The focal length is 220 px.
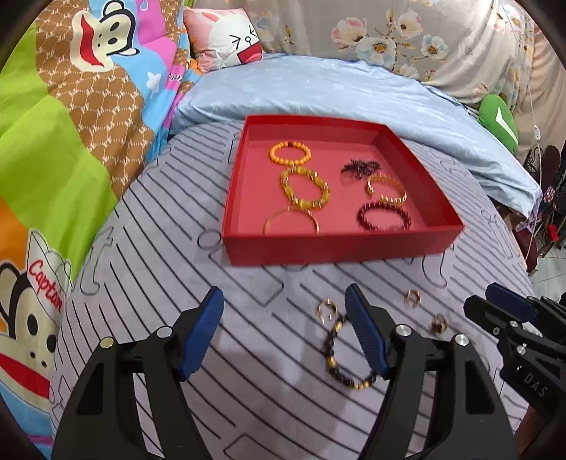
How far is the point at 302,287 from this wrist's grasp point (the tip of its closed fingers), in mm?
65

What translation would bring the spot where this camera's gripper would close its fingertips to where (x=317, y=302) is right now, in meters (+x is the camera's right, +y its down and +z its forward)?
(0.031, 0.028, 0.051)

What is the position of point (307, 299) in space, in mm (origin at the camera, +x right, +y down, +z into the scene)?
(22, 61, 183)

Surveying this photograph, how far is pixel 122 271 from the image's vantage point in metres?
0.19

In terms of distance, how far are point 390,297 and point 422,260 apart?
66 millimetres

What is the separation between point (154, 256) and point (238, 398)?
0.16 meters

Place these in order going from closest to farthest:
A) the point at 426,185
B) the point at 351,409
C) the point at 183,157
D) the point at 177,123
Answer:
the point at 351,409, the point at 426,185, the point at 183,157, the point at 177,123

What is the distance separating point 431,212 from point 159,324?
1.066 ft

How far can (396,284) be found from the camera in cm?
19.1

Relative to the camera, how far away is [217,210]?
0.25 m

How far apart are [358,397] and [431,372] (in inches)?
2.99

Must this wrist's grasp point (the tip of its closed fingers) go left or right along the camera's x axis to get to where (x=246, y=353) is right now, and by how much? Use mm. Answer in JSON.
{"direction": "left", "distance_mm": 28}

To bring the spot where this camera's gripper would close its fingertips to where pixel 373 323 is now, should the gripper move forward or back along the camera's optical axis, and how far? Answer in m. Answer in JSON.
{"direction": "back", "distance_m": 0.051}

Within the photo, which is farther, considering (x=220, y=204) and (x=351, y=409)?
(x=220, y=204)

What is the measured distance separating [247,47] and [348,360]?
1.06m

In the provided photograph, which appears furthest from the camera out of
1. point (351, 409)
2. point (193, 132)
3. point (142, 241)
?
point (193, 132)

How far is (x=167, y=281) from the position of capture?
0.19 metres

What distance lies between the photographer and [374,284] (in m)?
0.19

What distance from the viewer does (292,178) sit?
0.28 metres

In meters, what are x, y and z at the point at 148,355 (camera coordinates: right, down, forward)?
(-0.047, 0.044, 0.056)

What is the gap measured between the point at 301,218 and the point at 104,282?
237mm

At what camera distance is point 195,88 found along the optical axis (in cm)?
48.1

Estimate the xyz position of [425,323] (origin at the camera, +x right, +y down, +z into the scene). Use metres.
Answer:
(0.139, 0.091, 0.164)

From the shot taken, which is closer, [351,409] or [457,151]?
[351,409]

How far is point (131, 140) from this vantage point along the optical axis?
0.28 metres

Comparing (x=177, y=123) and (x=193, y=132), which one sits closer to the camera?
(x=193, y=132)

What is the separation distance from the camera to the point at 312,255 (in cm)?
18.7
